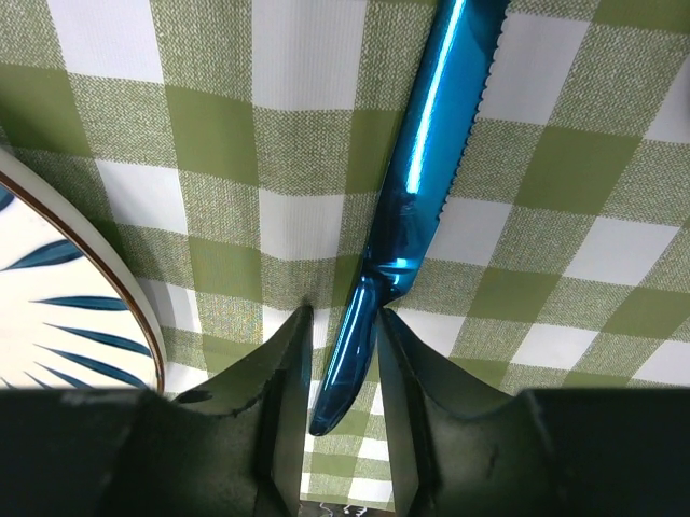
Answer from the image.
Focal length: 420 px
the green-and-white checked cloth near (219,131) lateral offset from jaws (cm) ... left 3.3
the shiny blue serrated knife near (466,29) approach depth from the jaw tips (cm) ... 1.6
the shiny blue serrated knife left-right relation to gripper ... right
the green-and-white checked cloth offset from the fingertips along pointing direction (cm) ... 1.8
